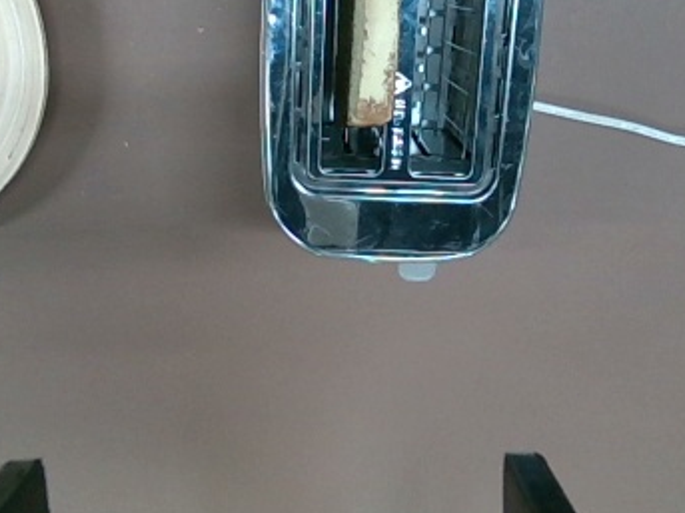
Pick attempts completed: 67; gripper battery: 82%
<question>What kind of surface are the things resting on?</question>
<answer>A plain greyish-brown surface</answer>
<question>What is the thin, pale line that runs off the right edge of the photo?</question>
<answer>It is the toaster's power cord.</answer>
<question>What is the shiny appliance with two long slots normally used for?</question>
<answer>It is used for browning slices of bread with heat.</answer>
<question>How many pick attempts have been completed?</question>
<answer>67 pick attempts</answer>
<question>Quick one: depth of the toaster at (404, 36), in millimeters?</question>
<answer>It's roughly 419 mm from the lens.</answer>
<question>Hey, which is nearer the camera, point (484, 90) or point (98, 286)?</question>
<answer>Pretty sure it's point (484, 90).</answer>
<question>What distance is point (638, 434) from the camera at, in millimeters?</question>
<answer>Estimated at 717 mm.</answer>
